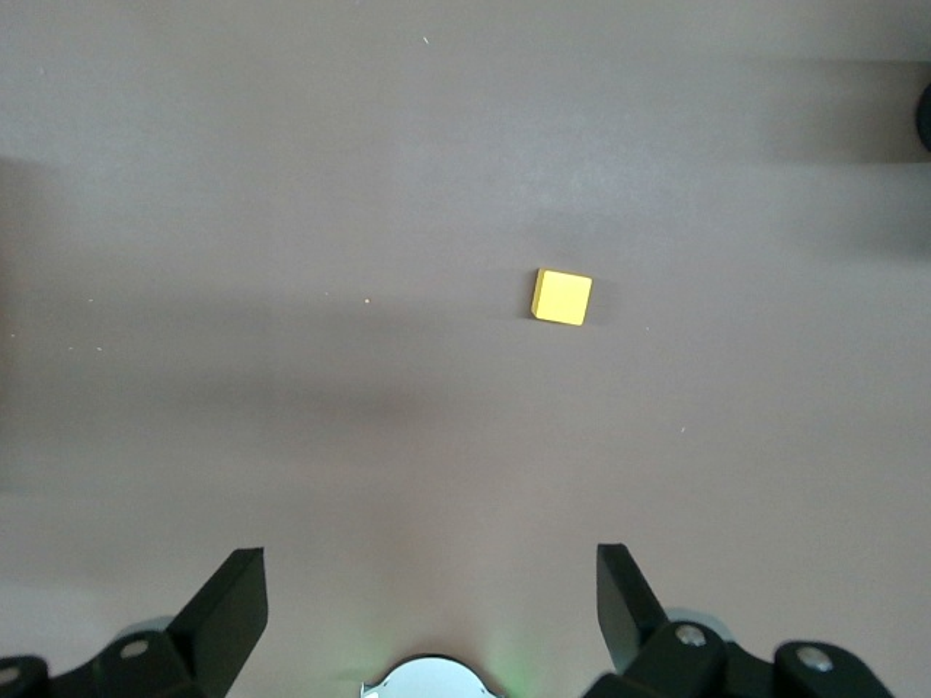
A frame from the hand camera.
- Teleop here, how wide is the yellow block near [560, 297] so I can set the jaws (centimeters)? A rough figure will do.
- It measures about 5 centimeters.
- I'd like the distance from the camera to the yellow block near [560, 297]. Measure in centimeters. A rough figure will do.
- I'd say 58 centimeters.
